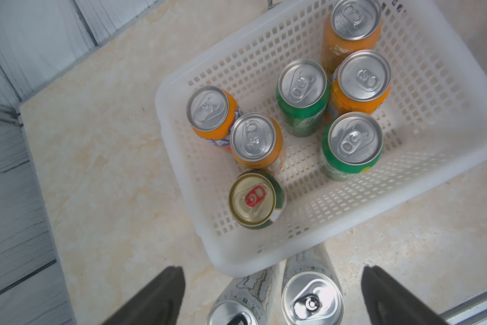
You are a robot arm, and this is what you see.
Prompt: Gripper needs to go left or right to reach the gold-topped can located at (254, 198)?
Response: left

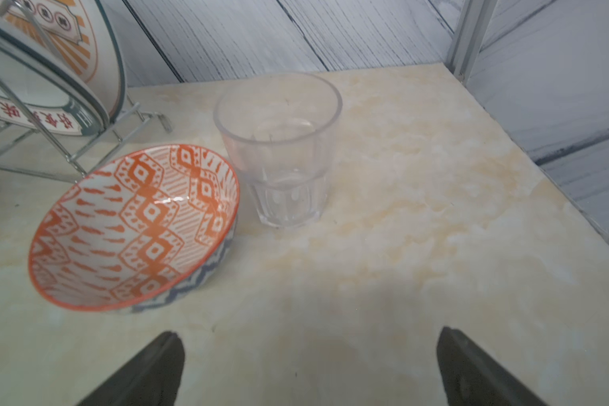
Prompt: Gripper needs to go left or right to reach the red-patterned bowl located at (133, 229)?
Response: left

